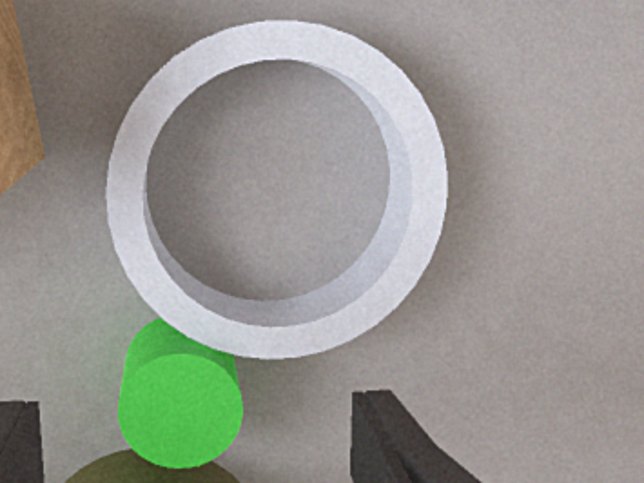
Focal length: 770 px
Prompt: Camera distance of the cylinder @ 178,398 in millimeters? Roughly is fine. Write numbers in words.
Response: Two hundred thirteen millimetres

Prompt: Give me the range from the camera to the point at 229,322. Give it in millimeters. Roughly is fine. Write numbers in words.
Response: Two hundred twenty millimetres

Prompt: Tell me how far it is between the cylinder @ 178,398 and the point at 229,322. Give it in millimeters. Roughly is fine. Write numbers in words.
Response: Twenty-six millimetres

Prompt: So how far is the point at 467,71 from the point at 178,9 in millimeters? Roughly is fine. Write numbers in words.
Response: Eighty-nine millimetres

Prompt: i need the depth for the point at 278,322
Give it in millimeters. Roughly is fine. Write numbers in words.
Response: Two hundred twenty-seven millimetres

